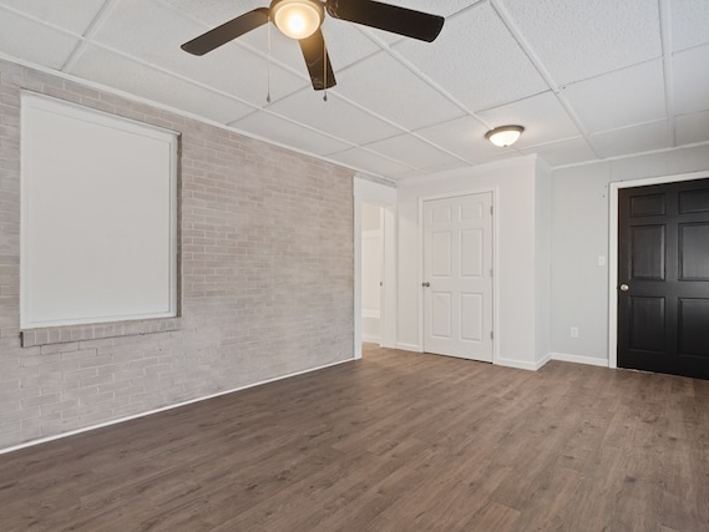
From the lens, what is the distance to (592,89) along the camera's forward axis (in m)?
2.90

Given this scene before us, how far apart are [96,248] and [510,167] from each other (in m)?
4.41

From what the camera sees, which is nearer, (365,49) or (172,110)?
(365,49)

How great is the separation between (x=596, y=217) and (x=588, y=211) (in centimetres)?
11

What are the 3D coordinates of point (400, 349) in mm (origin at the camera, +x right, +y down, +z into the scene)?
(677, 1234, 5730)

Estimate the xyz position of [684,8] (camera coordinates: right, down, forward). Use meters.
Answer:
(1.69, -1.32, 2.02)

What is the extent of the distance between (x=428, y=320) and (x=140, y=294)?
12.2 ft

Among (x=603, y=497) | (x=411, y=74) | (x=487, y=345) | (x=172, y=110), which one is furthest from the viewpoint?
(x=487, y=345)

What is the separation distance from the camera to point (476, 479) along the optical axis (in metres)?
2.23

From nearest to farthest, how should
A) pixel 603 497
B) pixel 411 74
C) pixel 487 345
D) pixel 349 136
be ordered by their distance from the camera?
pixel 603 497
pixel 411 74
pixel 349 136
pixel 487 345

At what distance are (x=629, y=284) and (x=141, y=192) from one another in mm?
5265

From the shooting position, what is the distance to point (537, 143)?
13.6ft

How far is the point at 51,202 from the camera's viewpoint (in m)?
2.69

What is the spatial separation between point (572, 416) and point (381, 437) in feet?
5.34

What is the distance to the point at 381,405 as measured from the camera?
3390mm

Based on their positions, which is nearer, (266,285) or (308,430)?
(308,430)

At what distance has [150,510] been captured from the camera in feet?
6.23

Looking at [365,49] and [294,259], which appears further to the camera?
[294,259]

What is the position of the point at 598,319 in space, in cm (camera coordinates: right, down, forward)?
(298, 66, 480)

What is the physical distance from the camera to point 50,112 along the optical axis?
2691 millimetres

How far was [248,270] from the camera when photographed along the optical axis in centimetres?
387

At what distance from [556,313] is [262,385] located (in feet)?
12.5

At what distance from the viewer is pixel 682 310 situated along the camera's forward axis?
4.32 m
